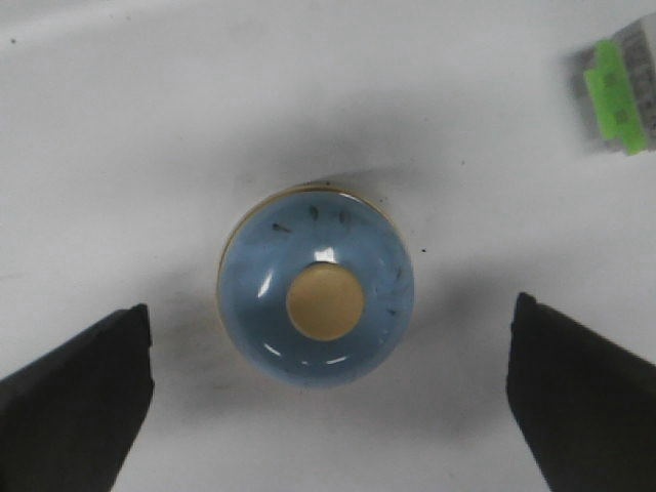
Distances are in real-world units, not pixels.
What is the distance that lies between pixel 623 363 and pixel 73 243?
0.16 metres

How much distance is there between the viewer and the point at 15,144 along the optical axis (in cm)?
16.7

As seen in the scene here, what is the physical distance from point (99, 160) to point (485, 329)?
144 millimetres

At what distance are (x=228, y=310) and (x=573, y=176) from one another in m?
0.13

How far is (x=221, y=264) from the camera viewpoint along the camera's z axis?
0.479 feet

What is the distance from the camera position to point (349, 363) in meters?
0.14

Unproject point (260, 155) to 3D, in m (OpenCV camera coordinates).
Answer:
(-0.023, -0.023, 0.173)

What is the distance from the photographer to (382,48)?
17.7 cm

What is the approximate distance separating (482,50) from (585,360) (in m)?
0.13

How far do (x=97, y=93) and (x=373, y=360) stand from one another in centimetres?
12.5

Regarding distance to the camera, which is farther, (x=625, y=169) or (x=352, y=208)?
(x=625, y=169)

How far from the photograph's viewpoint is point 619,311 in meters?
0.18

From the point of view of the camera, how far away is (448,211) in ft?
0.58

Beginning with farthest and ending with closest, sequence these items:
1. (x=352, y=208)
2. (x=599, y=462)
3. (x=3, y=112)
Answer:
(x=3, y=112), (x=352, y=208), (x=599, y=462)

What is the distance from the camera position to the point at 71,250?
0.17 metres

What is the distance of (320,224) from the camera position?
0.14 meters

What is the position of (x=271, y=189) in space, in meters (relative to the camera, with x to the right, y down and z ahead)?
(-0.020, -0.012, 0.173)

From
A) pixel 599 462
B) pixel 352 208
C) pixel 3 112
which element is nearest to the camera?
pixel 599 462

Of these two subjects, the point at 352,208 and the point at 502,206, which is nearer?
the point at 352,208

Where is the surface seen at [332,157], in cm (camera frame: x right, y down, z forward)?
(0.1, -2.3, 17.5)

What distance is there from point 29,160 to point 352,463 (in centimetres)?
14.9

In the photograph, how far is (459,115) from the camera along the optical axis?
7.04 inches
